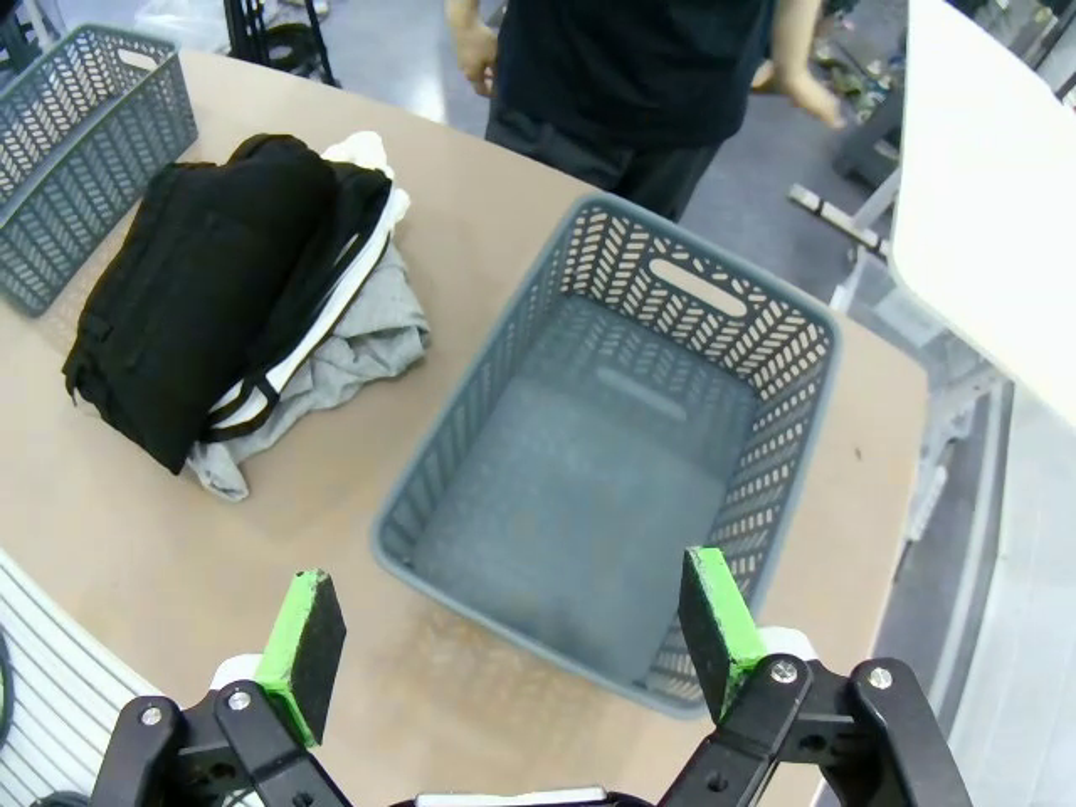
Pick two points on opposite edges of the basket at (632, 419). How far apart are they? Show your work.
Actual span ≈ 22.1 cm
Opposite edges: (472, 368), (784, 534)
Span in the image = √((784 − 472)² + (534 − 368)²) = 353 px
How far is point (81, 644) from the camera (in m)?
0.372
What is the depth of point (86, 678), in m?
0.363
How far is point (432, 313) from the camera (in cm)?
51.6
